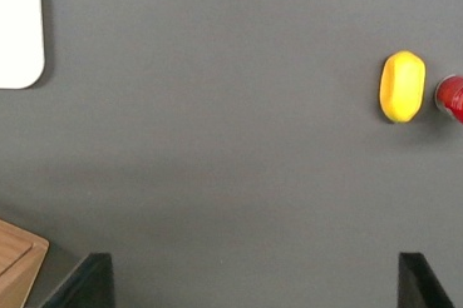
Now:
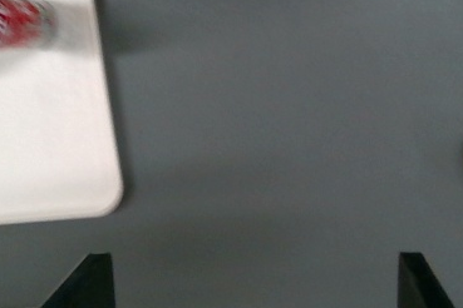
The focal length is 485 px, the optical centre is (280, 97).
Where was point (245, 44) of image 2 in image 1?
out of view
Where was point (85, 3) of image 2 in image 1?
out of view
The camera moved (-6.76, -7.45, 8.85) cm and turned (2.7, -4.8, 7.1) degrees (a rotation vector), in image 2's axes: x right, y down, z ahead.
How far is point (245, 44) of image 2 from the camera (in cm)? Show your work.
In image 1: out of view, so can't triangulate
Depth by eye ≈ 48.5 cm
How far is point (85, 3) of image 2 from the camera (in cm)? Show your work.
In image 1: out of view, so can't triangulate
Depth by eye ≈ 48.7 cm
